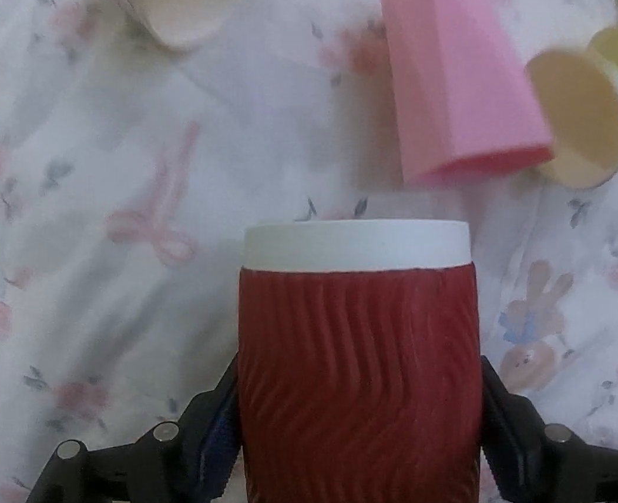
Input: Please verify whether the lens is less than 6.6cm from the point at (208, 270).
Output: nope
